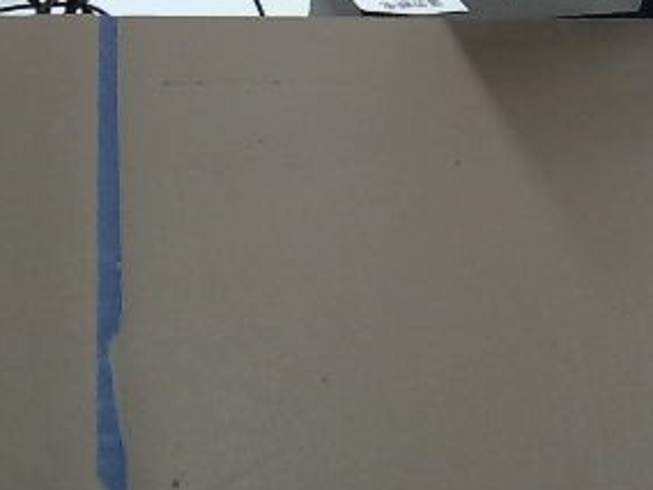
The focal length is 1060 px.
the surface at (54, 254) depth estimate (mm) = 447
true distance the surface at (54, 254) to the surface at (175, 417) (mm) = 104
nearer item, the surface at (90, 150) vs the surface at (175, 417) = surface at (175, 417)
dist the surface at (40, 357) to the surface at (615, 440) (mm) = 217
